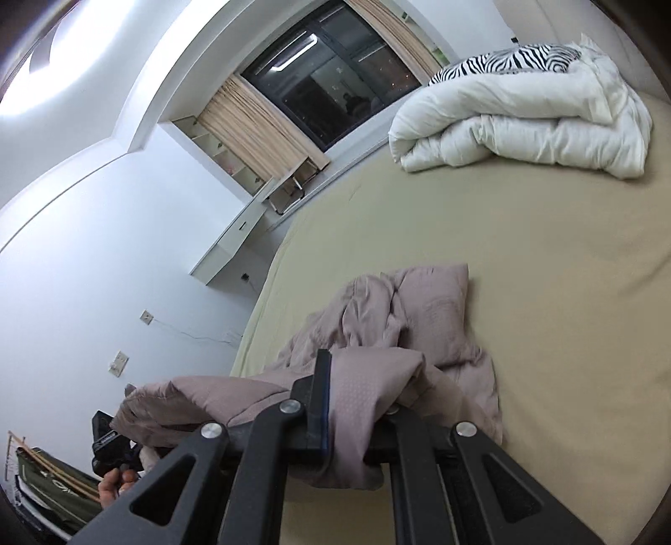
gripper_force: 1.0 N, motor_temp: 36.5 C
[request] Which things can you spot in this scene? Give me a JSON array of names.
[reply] ["bed", "bed sheet", "folded white duvet", "zebra-print fabric", "mauve cloth", "black gripper", "window", "curtains", "white desk", "shelves", "wall outlets", "hanging clothes", "hand"]
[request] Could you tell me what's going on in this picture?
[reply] A black gripper is over a bed, at a crumpled mauve cloth, in a white-walled bedroom seen at a tilt through a wide-angle lens.
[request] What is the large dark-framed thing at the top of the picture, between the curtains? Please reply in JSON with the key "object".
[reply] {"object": "window"}
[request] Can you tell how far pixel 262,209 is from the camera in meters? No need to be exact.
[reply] 2.4 metres.
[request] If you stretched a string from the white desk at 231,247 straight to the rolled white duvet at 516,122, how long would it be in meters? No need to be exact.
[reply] 2.0 metres.
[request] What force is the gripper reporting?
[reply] 1.0 N
